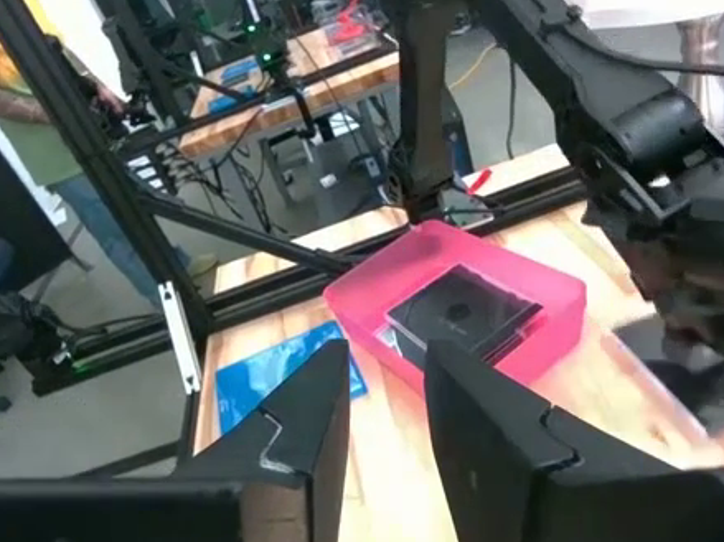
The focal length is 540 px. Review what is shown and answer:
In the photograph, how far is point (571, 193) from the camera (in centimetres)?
75.6

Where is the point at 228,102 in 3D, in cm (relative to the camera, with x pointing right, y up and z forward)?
(-44.9, 56.3, 178.6)

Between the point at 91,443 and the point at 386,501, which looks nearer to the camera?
the point at 386,501

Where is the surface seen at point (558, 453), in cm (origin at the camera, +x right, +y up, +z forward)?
(2.3, -2.1, 6.2)

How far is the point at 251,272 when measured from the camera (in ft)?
2.864

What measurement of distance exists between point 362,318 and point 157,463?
1.447 m

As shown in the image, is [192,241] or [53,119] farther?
[192,241]

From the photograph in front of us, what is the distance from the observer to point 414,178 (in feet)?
2.198

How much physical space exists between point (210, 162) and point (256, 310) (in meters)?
1.069

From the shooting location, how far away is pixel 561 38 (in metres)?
0.377

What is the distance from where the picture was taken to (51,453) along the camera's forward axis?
6.603 feet

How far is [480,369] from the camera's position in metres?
0.089

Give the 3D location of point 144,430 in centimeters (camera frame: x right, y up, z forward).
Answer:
(-80.9, -59.4, 195.6)

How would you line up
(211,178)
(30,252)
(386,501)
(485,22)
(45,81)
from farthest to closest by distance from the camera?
(30,252), (211,178), (45,81), (386,501), (485,22)

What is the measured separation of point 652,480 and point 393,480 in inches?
19.27

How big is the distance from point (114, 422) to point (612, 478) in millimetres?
2294

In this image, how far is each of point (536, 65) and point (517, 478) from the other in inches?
14.90

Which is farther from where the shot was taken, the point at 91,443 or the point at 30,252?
the point at 30,252

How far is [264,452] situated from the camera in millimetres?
61

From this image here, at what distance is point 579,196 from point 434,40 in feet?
1.163

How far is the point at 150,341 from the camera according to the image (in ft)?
2.594

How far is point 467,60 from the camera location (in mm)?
3933

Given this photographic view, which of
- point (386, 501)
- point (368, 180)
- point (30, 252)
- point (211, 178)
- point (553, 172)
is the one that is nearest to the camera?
point (386, 501)
